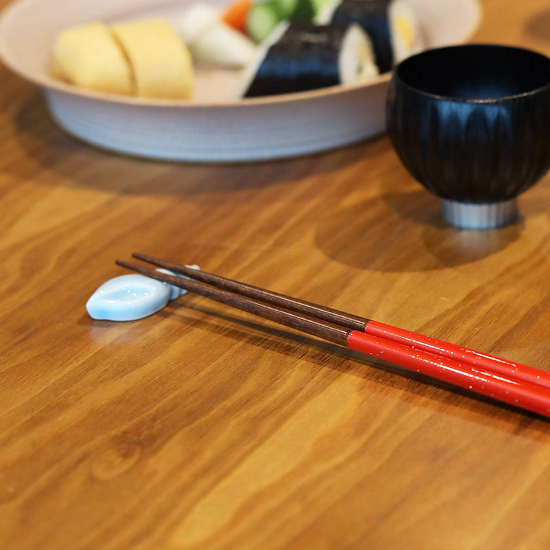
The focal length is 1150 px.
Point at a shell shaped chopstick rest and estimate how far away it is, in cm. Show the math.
Position in the image: (131, 297)
Edge pixels: (86, 308), (197, 268)
Span in the image = sqrt((197 - 86)^2 + (308 - 268)^2) = 118 px
Actual span ≈ 5.4 cm
Depth = focal length * actual span / span in the image = 1150 * 5.4 / 118 = 52.6 cm
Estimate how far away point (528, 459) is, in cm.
45.1
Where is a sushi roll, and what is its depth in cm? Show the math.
Position in the image: (310, 59)
Edge pixels: (245, 73), (370, 47)
Span in the image = sqrt((370 - 245)^2 + (73 - 47)^2) = 128 px
Actual span ≈ 7.3 cm
Depth = focal length * actual span / span in the image = 1150 * 7.3 / 128 = 65.6 cm
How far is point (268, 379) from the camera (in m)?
0.491
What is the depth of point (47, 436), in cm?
47.3
